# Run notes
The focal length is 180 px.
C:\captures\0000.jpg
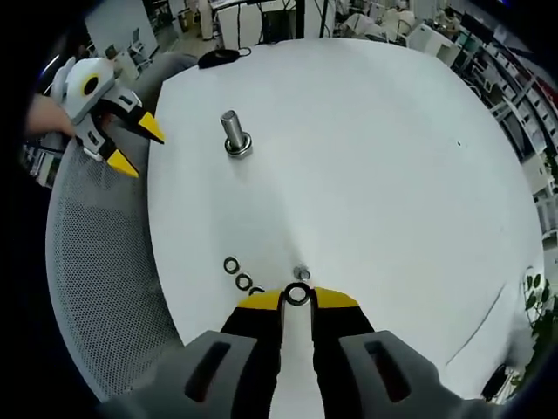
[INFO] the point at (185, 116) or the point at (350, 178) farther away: The point at (185, 116)
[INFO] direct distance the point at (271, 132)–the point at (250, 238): 15.3 cm
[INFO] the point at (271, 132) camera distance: 25.0 cm
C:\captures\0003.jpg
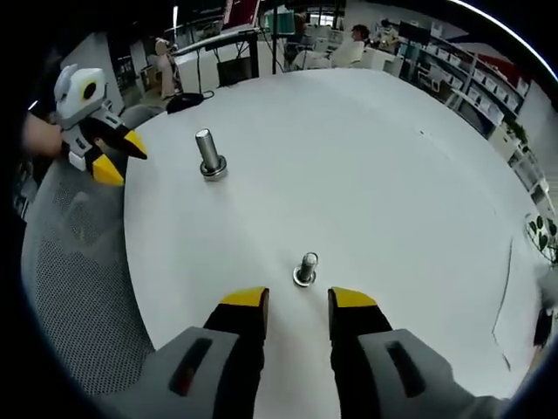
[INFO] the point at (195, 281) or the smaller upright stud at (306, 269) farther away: The point at (195, 281)
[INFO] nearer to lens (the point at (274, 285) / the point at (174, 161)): The point at (274, 285)
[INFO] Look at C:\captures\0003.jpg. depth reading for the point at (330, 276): 16.1 cm
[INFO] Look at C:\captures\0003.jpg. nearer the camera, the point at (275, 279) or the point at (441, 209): The point at (275, 279)
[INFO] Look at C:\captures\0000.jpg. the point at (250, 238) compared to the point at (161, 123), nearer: The point at (250, 238)
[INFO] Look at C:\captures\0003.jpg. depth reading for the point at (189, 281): 15.3 cm
